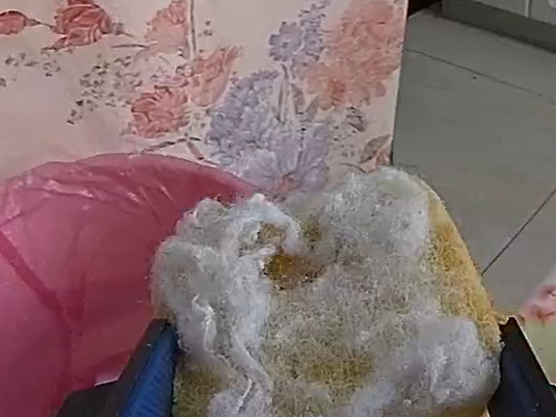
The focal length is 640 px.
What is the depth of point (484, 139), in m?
1.516
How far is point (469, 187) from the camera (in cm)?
138.2
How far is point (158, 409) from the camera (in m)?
0.100
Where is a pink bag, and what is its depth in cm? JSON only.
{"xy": [12, 305], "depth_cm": 35.0}
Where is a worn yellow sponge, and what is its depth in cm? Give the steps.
Location: (336, 318)
Edge pixels: (179, 361), (491, 306)
Apparent size = √((491 − 179)² + (361 − 306)²) = 317 px
Actual size ≈ 5.7 cm
Depth = focal length × actual size / apparent size = 640 × 5.7 / 317 = 11.5 cm
